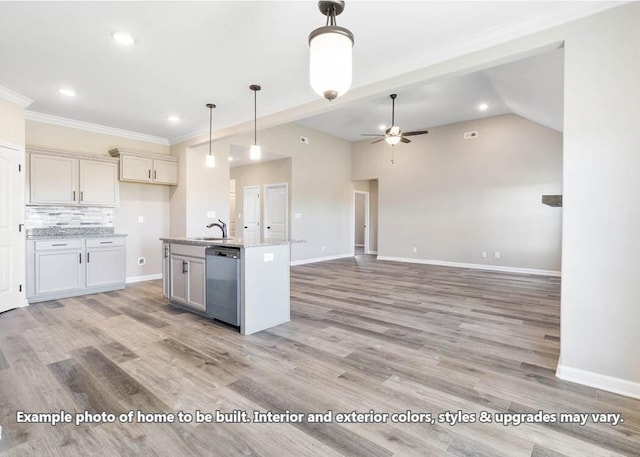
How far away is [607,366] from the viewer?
2.14 meters

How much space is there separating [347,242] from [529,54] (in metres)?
7.22

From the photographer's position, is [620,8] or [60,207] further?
[60,207]

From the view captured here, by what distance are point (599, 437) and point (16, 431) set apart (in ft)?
10.4

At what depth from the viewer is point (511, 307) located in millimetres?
4090

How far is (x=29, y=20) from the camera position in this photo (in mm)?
2500

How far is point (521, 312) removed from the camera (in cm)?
387

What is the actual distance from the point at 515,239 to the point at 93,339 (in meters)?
7.44

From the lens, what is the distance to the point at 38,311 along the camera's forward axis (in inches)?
155

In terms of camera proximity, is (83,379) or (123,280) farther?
(123,280)

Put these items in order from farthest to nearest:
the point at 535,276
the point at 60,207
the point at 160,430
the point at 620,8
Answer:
the point at 535,276, the point at 60,207, the point at 620,8, the point at 160,430

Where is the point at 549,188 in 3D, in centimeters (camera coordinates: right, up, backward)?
(464, 81, -633)

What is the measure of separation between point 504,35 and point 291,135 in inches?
219

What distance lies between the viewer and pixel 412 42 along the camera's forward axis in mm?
2754

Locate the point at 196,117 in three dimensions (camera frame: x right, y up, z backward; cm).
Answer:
(-194, 175, -493)

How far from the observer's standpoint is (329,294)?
15.9 ft

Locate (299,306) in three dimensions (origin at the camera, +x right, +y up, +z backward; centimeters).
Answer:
(-27, -104, -418)

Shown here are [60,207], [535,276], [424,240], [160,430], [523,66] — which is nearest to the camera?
[160,430]

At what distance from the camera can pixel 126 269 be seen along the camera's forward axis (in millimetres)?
5637

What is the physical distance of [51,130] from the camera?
4.95 meters

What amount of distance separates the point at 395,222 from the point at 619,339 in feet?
21.3

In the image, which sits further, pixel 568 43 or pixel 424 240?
pixel 424 240

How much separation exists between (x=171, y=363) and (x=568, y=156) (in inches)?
134
